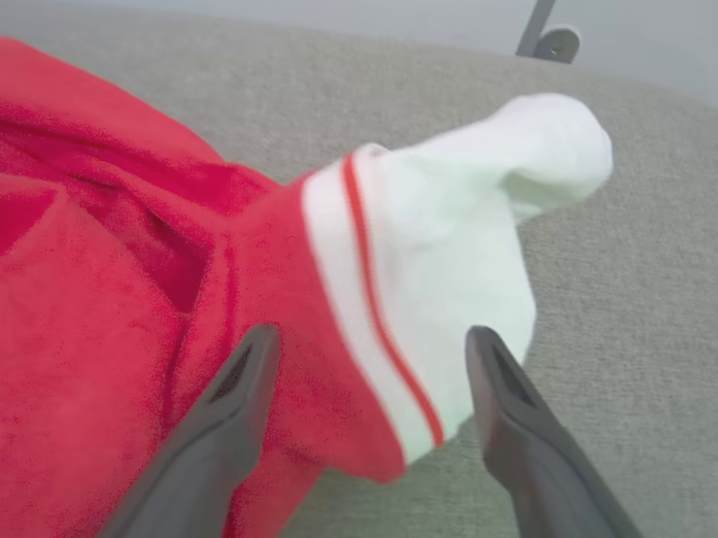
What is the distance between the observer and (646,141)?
0.282 metres

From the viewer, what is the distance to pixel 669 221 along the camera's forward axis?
0.248 m

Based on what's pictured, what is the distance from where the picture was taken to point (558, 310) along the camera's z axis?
0.674 ft

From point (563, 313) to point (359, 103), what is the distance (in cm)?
15.0

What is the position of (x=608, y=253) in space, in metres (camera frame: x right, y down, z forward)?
(0.120, -0.007, 0.228)

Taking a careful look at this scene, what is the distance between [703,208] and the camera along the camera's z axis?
0.259 m

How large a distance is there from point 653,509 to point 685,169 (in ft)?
0.649

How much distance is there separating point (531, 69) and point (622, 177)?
96 mm

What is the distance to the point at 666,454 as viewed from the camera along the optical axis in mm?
181

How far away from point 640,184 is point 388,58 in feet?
0.532

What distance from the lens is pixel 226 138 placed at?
0.229 m

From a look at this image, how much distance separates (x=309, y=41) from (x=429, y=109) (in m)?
0.087

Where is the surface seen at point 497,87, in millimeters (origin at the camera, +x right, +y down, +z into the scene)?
(84, -110, 287)

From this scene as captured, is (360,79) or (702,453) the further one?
(360,79)

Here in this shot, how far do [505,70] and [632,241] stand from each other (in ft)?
0.444

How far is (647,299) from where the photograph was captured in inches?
8.55

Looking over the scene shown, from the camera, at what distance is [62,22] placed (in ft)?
0.884

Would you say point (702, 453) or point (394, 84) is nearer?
point (702, 453)

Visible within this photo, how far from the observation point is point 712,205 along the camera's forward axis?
0.261 m

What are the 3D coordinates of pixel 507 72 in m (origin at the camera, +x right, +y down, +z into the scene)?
(0.093, -0.124, 0.297)
